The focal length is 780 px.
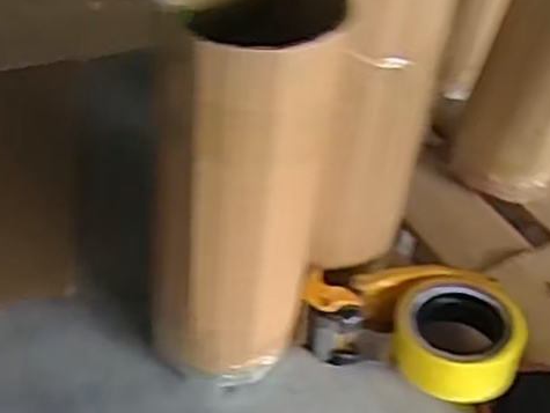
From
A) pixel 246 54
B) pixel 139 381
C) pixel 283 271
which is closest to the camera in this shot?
pixel 246 54

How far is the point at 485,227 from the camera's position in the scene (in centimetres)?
78.2

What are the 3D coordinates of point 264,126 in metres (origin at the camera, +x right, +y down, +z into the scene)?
(-0.006, -0.045, 0.439)

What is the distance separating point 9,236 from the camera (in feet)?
2.554

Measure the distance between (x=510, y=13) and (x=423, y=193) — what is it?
0.698 feet

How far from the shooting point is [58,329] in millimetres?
657

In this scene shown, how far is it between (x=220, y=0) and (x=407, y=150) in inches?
7.59

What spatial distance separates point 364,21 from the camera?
1.598 ft

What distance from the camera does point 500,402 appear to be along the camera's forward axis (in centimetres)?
61.7

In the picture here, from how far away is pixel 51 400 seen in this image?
61.7 cm

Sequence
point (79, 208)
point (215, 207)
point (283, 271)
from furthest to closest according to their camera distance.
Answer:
1. point (79, 208)
2. point (283, 271)
3. point (215, 207)

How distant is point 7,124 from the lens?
83.3 cm

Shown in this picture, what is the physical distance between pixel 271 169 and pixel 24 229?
0.415m

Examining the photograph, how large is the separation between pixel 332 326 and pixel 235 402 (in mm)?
100

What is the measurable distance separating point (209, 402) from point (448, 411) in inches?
7.51

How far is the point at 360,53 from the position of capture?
503 mm

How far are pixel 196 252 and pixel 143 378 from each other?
0.169 meters

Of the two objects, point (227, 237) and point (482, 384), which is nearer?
point (227, 237)

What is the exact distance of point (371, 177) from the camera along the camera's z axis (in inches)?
23.02

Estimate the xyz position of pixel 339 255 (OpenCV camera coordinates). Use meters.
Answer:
(0.053, 0.040, 0.640)

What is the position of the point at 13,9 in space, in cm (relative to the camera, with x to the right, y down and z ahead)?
(-71.6, -53.8, 212.6)

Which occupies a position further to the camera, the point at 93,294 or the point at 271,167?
the point at 93,294

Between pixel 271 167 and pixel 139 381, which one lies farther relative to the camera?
pixel 139 381
